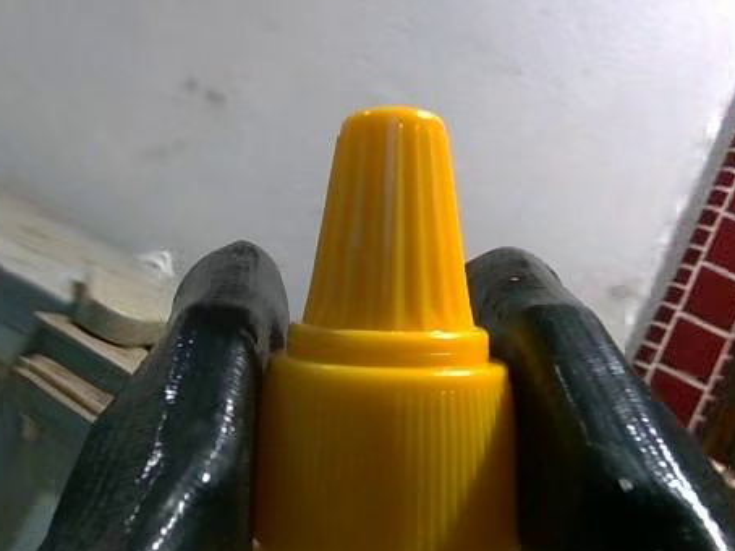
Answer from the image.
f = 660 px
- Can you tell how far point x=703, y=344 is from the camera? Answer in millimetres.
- 710 mm
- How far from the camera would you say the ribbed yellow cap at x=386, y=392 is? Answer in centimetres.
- 6.5 cm
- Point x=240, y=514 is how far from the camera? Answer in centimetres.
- 6.1 cm
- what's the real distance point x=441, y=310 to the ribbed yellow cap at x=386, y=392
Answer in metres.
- 0.011 m
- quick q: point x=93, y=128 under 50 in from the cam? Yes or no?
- Yes
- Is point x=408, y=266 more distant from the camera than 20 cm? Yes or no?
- No
